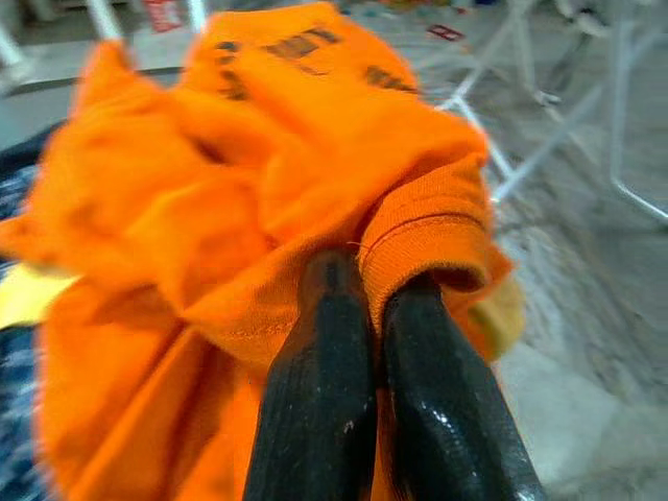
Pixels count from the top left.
Which is nearest the camera out of the surface at (188, 200) and the orange hem @ (423, 235)? Tell me briefly. -> The orange hem @ (423, 235) is in front.
How much further away from here is the surface at (561, 198) than the surface at (287, 211)? Tell me briefly. -> by 38.1 in
Find the depth of the surface at (384, 118). Tell me briefly. -> Roughly 4.7 in.
Which is farther away in this picture, the surface at (507, 313) or the surface at (309, 112)? Tell me briefly. -> The surface at (507, 313) is farther.
Let me know the depth of the surface at (394, 200). Tell me briefly. -> Approximately 3.6 in.
Say how far the orange hem @ (423, 235) is from the surface at (384, 118). Tell me briefly. -> My estimate is 2.1 in.
Between the surface at (507, 313) and the surface at (394, 200), how far is it? Tell me briefly. -> That's roughly 6.9 in.
